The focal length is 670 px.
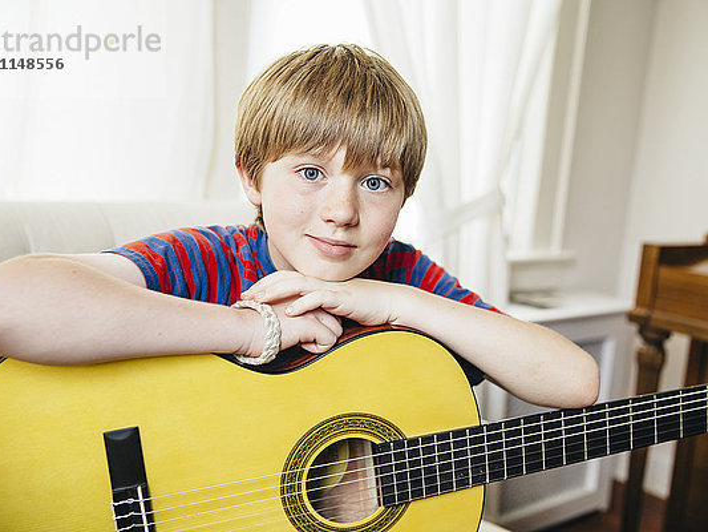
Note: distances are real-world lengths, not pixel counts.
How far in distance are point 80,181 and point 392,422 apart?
97cm

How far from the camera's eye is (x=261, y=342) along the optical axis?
802 millimetres

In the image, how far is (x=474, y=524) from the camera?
92cm

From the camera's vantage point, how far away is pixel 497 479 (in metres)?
0.90

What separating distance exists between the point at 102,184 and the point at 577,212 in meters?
1.60

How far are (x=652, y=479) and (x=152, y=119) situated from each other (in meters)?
2.19

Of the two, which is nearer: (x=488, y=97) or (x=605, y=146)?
(x=488, y=97)

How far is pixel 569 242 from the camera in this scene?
235 centimetres

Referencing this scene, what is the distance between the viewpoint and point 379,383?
0.86 m

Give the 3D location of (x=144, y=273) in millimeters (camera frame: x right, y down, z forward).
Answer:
(-264, 9, 846)

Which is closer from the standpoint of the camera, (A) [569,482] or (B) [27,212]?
(B) [27,212]

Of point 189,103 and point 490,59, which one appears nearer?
point 189,103

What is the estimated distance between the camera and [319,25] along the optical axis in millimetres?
1734

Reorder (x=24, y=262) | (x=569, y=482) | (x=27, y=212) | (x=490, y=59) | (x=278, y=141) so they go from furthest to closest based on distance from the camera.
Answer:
(x=569, y=482)
(x=490, y=59)
(x=27, y=212)
(x=278, y=141)
(x=24, y=262)

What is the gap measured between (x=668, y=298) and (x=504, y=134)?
2.06ft

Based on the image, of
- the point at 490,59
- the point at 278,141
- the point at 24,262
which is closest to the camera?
the point at 24,262

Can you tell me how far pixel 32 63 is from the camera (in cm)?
136

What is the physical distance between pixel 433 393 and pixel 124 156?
38.6 inches

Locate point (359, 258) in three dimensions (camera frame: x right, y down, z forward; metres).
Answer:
(0.01, -0.01, 0.92)

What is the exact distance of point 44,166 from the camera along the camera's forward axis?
142cm

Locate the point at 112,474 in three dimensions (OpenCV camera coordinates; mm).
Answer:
(-260, 223, 722)

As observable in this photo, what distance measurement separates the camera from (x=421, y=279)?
3.66 feet

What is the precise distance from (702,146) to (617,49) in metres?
0.45
